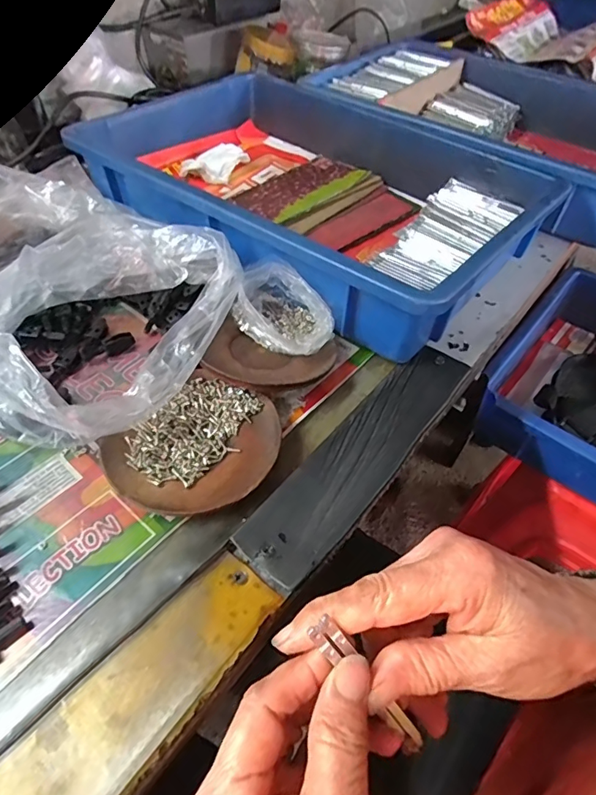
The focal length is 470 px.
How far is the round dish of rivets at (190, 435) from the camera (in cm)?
31.2
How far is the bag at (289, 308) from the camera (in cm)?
37.6
